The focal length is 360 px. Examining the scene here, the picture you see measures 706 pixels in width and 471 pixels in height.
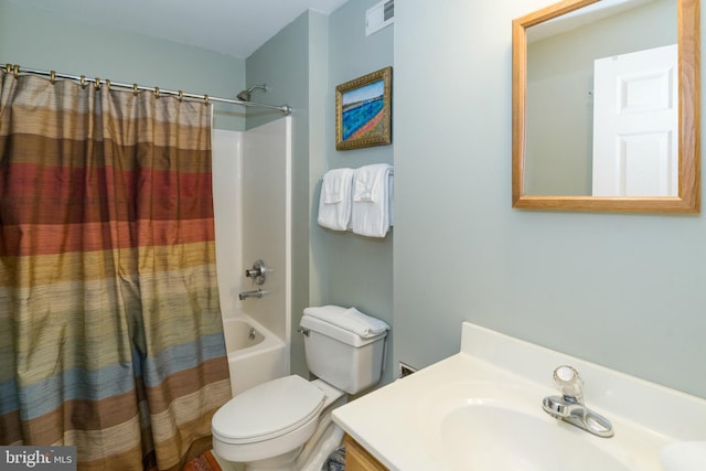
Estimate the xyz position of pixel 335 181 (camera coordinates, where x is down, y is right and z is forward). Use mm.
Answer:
(-261, -83, 1728)

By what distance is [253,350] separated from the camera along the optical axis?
2.10 metres

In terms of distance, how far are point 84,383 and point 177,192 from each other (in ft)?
3.11

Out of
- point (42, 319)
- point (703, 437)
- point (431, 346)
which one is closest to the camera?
point (703, 437)

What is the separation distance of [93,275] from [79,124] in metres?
0.67

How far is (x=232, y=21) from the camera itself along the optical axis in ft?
6.68

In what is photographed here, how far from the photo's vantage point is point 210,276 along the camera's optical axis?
1869 mm

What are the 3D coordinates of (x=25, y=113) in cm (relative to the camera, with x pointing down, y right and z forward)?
(-50, -133, 145)

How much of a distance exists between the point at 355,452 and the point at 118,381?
1.34 metres

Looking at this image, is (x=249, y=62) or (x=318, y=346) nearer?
(x=318, y=346)

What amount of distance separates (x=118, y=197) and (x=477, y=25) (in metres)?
1.63

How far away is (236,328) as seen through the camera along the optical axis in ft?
8.35

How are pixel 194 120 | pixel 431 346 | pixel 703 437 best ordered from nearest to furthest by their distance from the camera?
1. pixel 703 437
2. pixel 431 346
3. pixel 194 120

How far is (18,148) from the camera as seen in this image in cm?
143

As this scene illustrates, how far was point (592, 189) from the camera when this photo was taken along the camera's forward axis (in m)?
0.86

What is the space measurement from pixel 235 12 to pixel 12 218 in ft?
4.74

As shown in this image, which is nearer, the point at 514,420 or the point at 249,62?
the point at 514,420

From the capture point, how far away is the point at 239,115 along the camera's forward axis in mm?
2584

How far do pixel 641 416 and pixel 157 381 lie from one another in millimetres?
1820

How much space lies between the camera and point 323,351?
173 centimetres

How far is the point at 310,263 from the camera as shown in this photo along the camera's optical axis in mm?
1999

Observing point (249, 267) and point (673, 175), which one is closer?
point (673, 175)

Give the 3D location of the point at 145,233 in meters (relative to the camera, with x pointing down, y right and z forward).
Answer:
(-0.01, -0.98, 1.68)
